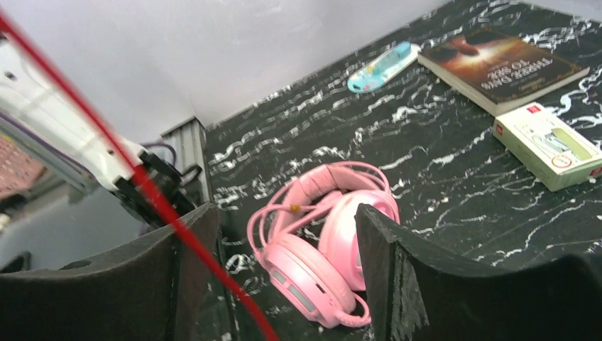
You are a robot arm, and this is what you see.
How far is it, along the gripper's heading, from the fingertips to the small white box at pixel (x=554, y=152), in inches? 6 inches
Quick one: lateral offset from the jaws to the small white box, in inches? right by 12 inches
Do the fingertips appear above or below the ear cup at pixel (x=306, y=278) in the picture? above
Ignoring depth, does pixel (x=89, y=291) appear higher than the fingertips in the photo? no
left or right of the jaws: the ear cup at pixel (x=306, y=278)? right
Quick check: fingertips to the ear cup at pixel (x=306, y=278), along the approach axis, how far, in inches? 1 inch
